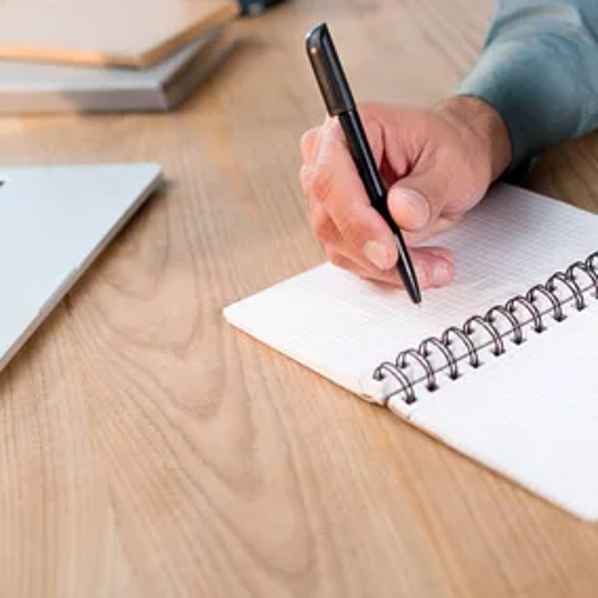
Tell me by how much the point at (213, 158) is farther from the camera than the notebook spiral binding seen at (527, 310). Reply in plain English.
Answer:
Looks like 8.3 in.
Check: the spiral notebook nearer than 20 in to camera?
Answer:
No.
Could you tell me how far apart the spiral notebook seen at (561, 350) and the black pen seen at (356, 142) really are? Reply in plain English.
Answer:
Straight line: 5.9 in.
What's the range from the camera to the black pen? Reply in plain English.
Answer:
The depth is 38.2 in.
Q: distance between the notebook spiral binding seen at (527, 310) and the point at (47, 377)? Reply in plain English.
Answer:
~8.7 in
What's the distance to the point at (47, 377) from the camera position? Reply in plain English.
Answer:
Around 36.7 in.
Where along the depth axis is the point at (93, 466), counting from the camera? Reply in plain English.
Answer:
Roughly 34.3 in from the viewpoint.
